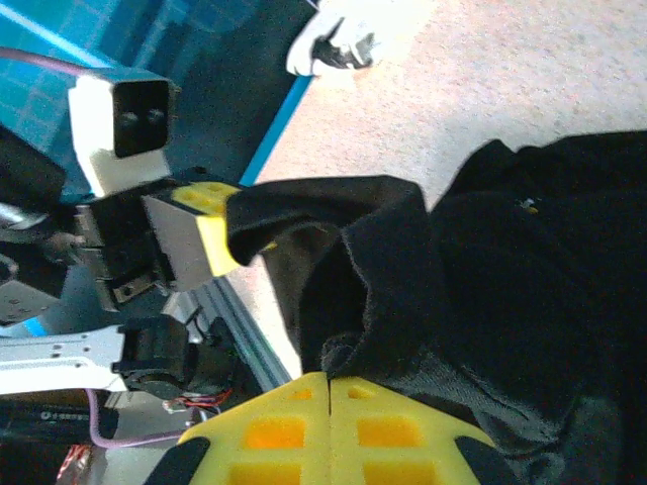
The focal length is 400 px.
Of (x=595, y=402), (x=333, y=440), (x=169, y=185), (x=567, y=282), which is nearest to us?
(x=333, y=440)

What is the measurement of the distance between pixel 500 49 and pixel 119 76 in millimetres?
369

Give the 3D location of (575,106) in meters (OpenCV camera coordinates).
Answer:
(0.207, -0.116, 0.323)

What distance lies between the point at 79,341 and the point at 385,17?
0.559 meters

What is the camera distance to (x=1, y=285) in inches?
10.57

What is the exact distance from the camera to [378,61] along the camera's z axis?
1.809 feet

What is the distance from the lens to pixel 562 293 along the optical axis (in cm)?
20.9

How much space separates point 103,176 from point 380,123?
0.361m

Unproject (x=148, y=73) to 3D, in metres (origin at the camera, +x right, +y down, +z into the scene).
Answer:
(-0.099, -0.097, 0.219)

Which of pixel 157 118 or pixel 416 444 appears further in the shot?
pixel 157 118

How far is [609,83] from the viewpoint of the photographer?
0.310 meters

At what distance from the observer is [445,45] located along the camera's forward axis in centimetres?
46.6

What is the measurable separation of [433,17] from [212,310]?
20.99 inches

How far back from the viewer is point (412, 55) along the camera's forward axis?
505 millimetres

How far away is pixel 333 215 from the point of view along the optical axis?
0.538 feet

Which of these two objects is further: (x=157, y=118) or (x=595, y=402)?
(x=157, y=118)

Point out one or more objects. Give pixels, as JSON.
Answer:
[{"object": "shirt", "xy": [485, 263]}]

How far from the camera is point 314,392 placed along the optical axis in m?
0.080
